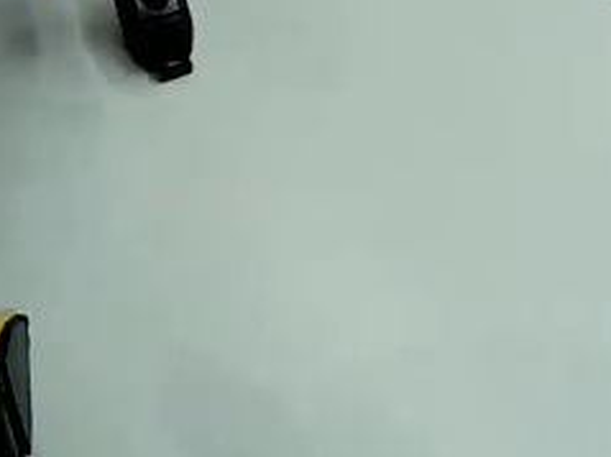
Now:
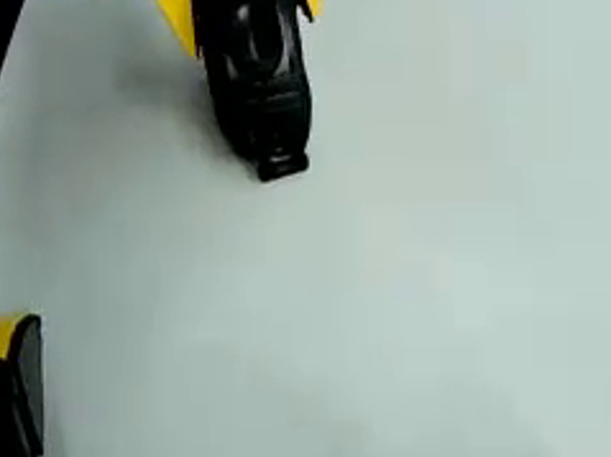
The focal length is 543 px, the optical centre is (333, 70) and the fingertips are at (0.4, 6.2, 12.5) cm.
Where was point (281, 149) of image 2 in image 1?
[173, 56]
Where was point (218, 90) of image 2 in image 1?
[125, 19]
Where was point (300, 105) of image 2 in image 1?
[184, 24]
